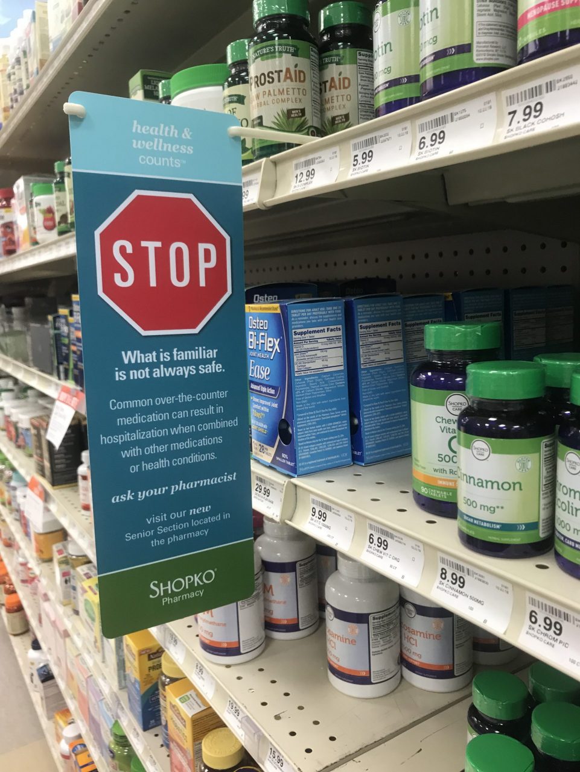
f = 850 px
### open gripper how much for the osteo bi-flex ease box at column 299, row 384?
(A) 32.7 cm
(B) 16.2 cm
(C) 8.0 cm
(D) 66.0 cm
(C) 8.0 cm

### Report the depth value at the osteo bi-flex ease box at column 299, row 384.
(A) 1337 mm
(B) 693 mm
(B) 693 mm

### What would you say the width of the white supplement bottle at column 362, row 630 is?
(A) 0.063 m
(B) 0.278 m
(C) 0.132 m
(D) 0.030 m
(A) 0.063 m

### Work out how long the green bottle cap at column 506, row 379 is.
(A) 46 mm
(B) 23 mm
(A) 46 mm

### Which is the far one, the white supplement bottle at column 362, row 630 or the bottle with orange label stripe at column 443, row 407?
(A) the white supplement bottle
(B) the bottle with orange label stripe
(A) the white supplement bottle

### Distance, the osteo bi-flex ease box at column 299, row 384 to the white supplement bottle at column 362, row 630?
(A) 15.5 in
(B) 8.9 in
(B) 8.9 in

